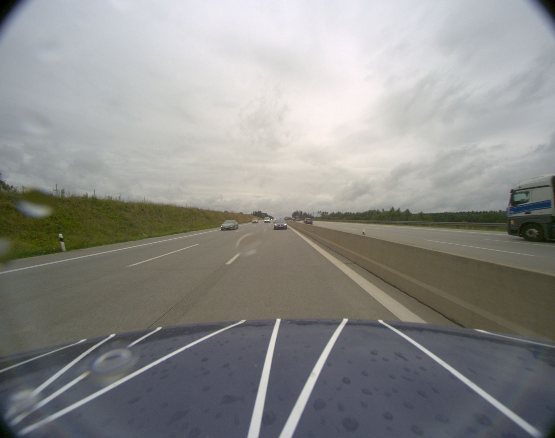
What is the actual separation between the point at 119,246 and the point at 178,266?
9.87 m

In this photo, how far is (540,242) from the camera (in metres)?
11.8

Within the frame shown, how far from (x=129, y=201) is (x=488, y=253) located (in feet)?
121

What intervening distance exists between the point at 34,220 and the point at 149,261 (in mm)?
14717

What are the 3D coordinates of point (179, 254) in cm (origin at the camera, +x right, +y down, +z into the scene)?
(-483, 177, 984)

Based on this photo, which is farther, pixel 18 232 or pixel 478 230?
pixel 478 230

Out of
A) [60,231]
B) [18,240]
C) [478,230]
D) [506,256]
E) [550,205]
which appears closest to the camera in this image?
[506,256]

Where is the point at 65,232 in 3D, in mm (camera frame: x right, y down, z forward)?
(-17309, 1071, 16326)

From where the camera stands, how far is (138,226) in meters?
24.2

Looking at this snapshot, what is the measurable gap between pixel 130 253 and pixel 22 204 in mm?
13439

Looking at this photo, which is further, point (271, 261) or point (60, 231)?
point (60, 231)

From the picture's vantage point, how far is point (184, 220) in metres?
37.9

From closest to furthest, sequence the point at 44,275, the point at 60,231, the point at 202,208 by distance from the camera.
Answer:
the point at 44,275, the point at 60,231, the point at 202,208

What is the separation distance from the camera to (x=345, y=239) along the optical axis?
7.65 metres

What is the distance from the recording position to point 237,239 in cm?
1598

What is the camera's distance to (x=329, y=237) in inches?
393

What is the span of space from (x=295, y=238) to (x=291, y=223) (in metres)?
23.6

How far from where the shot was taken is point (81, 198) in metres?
21.0

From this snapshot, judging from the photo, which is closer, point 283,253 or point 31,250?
point 283,253

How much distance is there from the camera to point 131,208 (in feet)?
89.5

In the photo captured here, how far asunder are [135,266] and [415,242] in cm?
1595

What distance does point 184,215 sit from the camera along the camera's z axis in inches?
1587

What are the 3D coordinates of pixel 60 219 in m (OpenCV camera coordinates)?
(-18.43, 0.06, 16.99)
